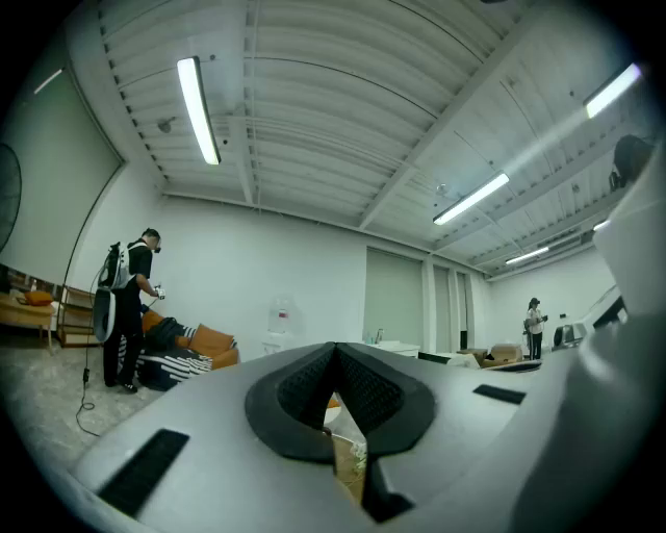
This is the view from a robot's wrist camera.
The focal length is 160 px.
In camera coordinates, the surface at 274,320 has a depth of 1.79 m.
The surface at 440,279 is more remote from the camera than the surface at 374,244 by 0.47 m.
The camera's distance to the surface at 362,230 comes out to 2.72 m.
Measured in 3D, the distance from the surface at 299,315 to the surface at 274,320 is 0.43 m.
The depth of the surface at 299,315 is 2.14 m.
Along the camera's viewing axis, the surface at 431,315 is 2.81 m out.
